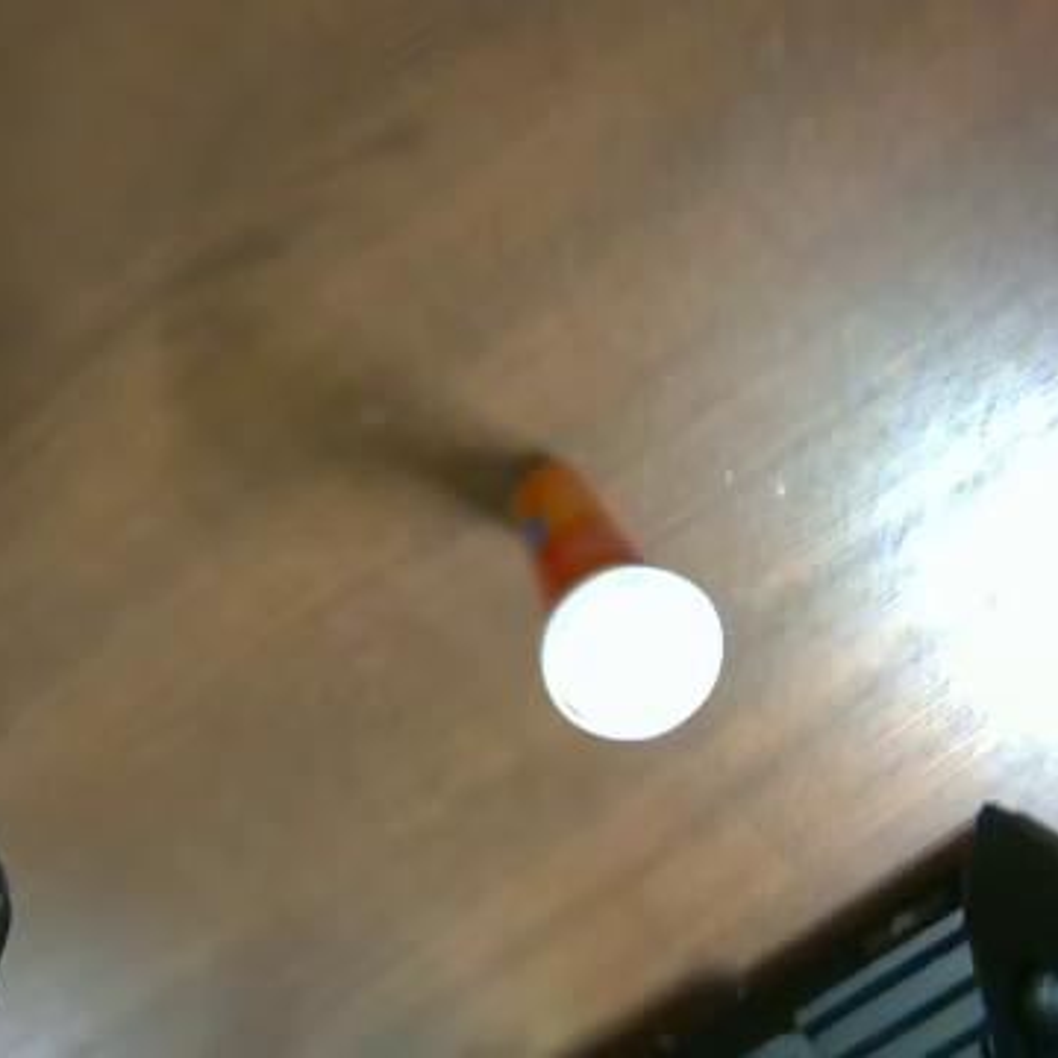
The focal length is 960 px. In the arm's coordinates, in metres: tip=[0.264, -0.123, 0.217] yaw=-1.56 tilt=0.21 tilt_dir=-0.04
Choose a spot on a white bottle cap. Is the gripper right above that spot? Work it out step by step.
White bottle cap: pixel (636, 627)
Where the gripper would land: (442, 482)
Error right in the image ≈ 0.036 m
Error up in the image ≈ -0.003 m
Image right, in the arm's axes = (cos(yaw), sin(yaw)) = (cos(-1.56), sin(-1.56)) = (0.011, -1.000)
Image up, in the arm's axes = (-sin(yaw), cos(yaw)) = (1.000, 0.011)
Move = error right × image right + error up × image up = 0.036 × (0.011, -1.000) + (-0.003) × (1.000, 0.011) = (-0.003, -0.036) m
Target = tip + move = (0.264, -0.123) + (-0.003, -0.036) = (0.261, -0.159) m
Distance to move = √((-0.003)² + (-0.036)²) = 0.036 m
Lined up (within 0.02 m)? 0.036 ≥ 0.02, so no
